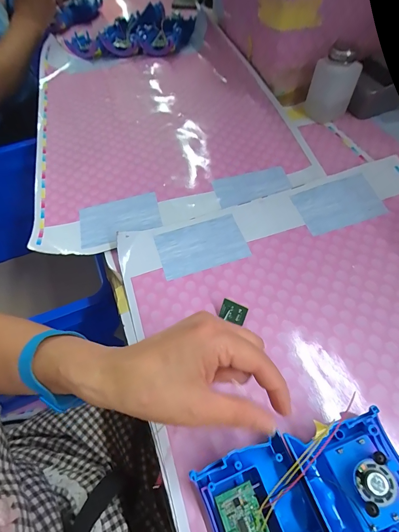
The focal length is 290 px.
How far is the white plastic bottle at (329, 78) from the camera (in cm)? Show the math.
Opposite edges: (346, 45), (316, 122)
True size ≈ 13.1 cm
Apparent size = √((346 - 316)² + (122 - 45)²) = 83 px
Distance = focal length · true size / apparent size = 290 · 13.1 / 83 = 45.8 cm
